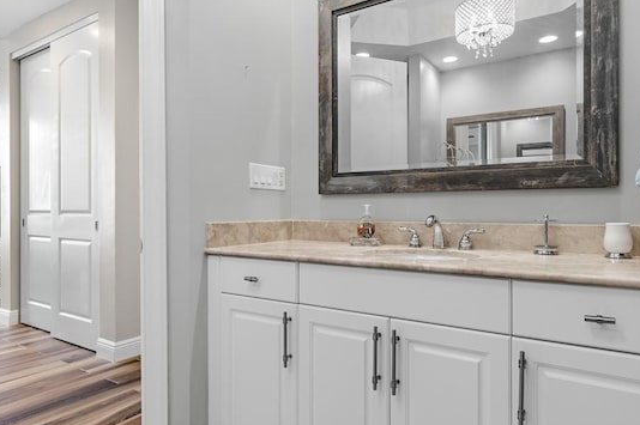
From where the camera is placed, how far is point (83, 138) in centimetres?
307

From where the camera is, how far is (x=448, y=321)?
45.5 inches

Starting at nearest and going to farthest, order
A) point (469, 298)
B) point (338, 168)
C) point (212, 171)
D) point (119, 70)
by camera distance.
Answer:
point (469, 298) < point (212, 171) < point (338, 168) < point (119, 70)

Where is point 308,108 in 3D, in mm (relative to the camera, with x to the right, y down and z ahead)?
(-54, -508, 2112)

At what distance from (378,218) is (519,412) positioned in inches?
40.4

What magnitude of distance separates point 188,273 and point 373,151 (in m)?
0.95

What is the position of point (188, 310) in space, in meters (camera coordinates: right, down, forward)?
(-0.48, 0.36, 1.61)

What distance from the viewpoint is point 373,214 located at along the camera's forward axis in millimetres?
1947

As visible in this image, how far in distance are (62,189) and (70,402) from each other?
5.35 feet

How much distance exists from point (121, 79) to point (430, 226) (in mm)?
2274

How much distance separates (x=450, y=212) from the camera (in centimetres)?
175

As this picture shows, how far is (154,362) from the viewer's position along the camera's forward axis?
156 cm

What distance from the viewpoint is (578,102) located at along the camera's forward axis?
1.49 m

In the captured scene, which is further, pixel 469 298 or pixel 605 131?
pixel 605 131

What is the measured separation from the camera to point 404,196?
6.14ft

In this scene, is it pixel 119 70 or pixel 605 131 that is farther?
pixel 119 70

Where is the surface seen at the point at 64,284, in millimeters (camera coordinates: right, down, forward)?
(-1894, 534, 3243)

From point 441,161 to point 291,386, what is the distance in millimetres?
1042

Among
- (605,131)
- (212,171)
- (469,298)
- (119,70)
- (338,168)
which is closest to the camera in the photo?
(469,298)

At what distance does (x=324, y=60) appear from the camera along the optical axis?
6.73 ft

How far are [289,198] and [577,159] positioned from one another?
124 cm

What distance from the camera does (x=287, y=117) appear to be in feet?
6.97
